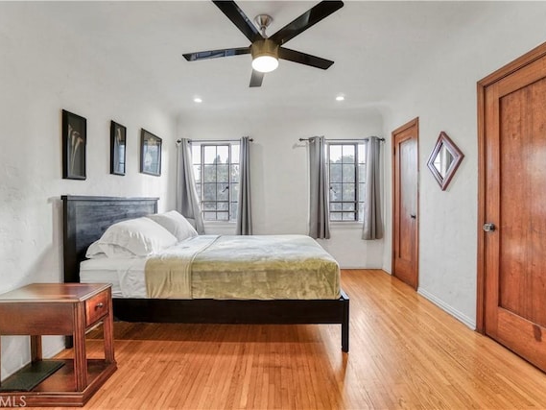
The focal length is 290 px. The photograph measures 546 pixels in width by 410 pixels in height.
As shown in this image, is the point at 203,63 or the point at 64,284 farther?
the point at 203,63

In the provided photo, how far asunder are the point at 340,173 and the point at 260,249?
2757 millimetres

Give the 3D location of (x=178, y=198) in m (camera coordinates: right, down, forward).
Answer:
(-1.56, -0.11, 4.69)

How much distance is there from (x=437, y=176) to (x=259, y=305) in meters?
2.35

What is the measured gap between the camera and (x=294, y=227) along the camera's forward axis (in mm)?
4807

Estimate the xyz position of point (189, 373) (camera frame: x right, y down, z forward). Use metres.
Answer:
(-0.56, 1.13, 1.91)

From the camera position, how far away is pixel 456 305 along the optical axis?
275 cm

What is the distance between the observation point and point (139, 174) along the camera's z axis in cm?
356

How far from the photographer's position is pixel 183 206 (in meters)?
4.68

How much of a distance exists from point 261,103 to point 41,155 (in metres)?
2.96

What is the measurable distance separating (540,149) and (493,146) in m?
0.40

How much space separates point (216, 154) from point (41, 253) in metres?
3.24

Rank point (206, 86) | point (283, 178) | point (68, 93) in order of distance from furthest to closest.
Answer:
point (283, 178) > point (206, 86) > point (68, 93)

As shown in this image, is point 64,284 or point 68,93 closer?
point 64,284

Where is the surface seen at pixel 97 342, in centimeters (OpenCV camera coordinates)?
(-142, 111, 232)

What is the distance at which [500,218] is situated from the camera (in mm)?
2249

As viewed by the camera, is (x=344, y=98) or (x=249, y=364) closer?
(x=249, y=364)

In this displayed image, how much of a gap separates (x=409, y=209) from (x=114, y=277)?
3.54 metres

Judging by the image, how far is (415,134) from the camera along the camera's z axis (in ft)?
11.9

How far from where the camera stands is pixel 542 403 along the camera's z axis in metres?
1.60

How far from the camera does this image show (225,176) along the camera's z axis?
4.99 m

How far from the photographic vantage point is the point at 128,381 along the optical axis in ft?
6.01

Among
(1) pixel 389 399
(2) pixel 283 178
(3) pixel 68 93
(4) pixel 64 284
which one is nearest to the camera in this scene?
(1) pixel 389 399
